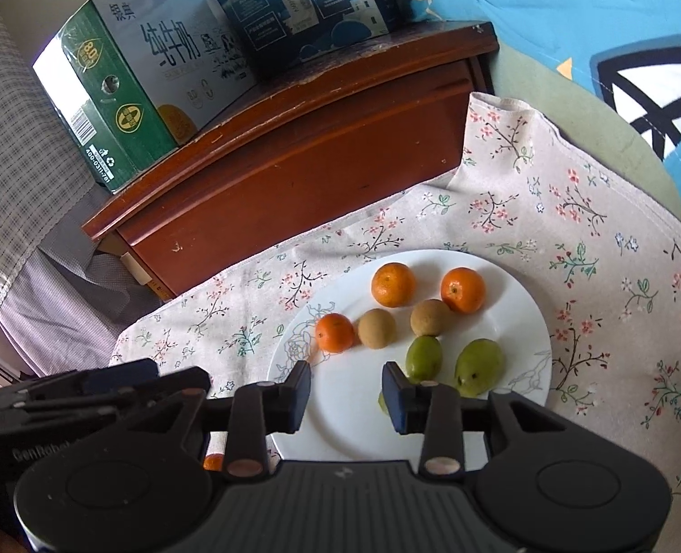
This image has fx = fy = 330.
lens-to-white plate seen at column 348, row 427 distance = 208 millimetres.
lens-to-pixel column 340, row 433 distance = 206 millimetres.
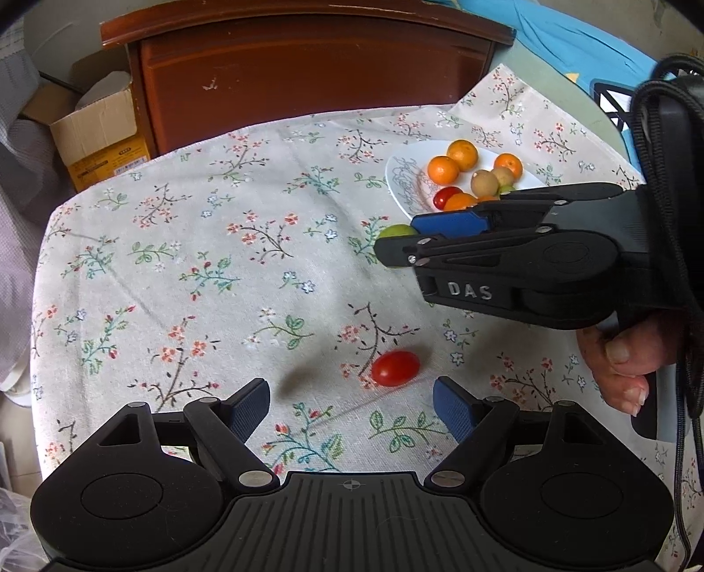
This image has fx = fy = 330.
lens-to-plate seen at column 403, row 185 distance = 267 millimetres.
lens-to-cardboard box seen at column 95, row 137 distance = 285 millimetres.
